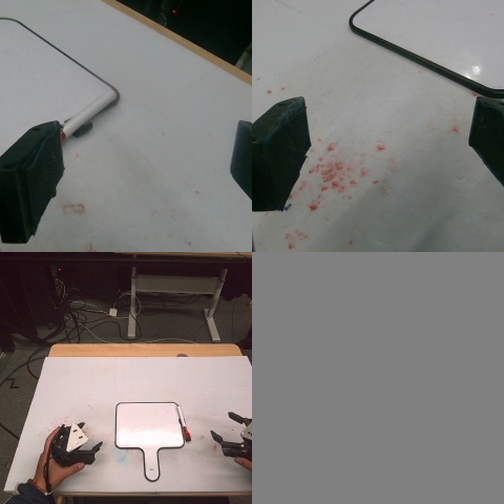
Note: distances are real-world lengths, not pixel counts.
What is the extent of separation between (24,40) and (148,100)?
6.47 inches

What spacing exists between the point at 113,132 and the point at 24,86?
9.5cm

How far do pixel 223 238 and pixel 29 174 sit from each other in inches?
6.31

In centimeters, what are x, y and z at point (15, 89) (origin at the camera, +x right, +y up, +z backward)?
(-10.1, 3.3, -22.8)

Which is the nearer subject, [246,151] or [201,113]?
[246,151]

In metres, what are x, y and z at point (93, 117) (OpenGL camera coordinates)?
(-0.031, 0.008, -0.234)

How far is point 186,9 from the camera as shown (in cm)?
177.9

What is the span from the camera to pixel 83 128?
21.3cm

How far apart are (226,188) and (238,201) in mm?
14

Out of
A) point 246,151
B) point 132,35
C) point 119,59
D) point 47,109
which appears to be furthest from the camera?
point 132,35

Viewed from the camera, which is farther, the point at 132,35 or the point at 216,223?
the point at 132,35

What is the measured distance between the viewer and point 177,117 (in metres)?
0.273

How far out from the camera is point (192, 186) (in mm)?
205

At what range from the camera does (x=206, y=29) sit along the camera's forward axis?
5.542 ft

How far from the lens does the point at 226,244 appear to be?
17.3 cm

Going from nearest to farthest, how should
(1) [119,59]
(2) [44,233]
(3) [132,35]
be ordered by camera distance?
(2) [44,233], (1) [119,59], (3) [132,35]

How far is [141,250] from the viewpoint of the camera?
0.507 feet

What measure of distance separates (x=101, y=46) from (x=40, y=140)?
11.57 inches

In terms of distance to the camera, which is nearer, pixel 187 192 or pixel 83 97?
pixel 187 192

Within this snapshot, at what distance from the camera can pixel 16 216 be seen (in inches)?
2.62

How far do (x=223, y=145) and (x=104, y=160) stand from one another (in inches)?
5.25

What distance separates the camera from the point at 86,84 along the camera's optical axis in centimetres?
26.5

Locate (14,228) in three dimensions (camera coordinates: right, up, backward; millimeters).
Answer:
(-31, -28, -68)
